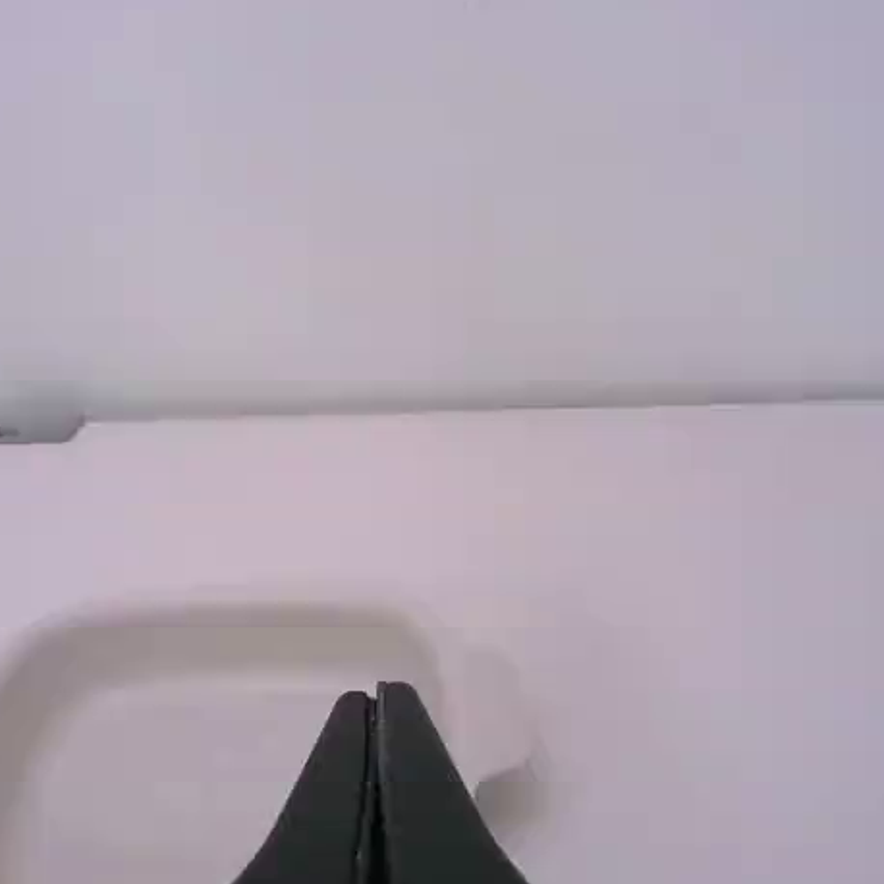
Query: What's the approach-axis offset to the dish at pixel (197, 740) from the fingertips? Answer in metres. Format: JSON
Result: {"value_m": 0.166}
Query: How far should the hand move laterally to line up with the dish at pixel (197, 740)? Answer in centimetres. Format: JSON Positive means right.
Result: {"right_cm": -7.6}
